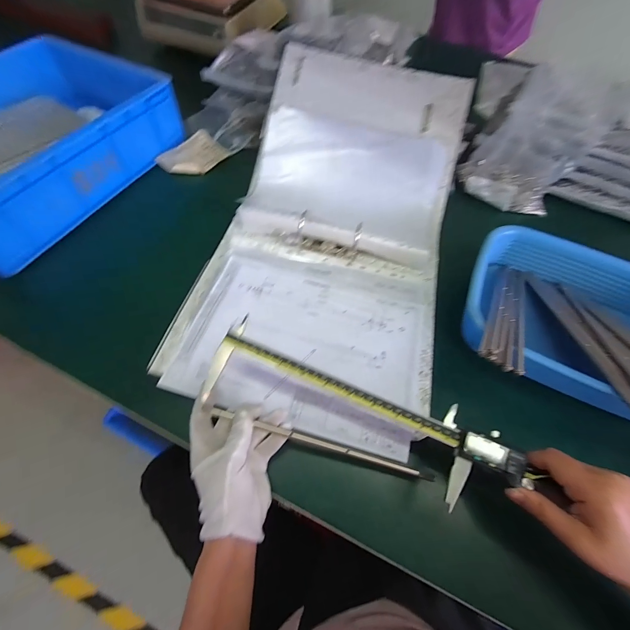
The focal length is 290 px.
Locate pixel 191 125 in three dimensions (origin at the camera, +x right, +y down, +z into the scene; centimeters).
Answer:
(-24.9, -38.2, 59.4)

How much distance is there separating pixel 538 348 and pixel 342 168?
1.381 ft

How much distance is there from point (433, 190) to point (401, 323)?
0.838ft

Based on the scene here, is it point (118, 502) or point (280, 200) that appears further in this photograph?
point (118, 502)

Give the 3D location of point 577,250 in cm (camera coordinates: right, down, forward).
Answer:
(37.9, -9.3, 42.6)

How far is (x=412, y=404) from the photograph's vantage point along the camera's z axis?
0.354 m

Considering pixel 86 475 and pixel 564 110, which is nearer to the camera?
pixel 564 110

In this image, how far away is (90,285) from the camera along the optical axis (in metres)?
0.547

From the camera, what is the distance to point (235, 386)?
34.8cm

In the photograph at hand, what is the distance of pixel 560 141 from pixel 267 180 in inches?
19.19

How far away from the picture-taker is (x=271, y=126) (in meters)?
0.512

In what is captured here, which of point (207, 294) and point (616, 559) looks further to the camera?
point (207, 294)

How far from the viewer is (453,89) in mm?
517

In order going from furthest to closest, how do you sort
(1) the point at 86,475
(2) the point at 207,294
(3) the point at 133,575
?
1. (1) the point at 86,475
2. (3) the point at 133,575
3. (2) the point at 207,294

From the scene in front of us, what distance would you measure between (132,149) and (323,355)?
1.611ft

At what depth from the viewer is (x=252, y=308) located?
1.336 feet

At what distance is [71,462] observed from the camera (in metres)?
0.880

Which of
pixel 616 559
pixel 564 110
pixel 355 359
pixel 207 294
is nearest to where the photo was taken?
pixel 616 559

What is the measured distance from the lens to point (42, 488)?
84.6 cm

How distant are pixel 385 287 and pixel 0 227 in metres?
0.538

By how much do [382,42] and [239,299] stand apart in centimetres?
65.3

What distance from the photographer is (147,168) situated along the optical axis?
0.550m

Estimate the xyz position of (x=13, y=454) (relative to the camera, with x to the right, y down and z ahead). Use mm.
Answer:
(-892, 413, 872)
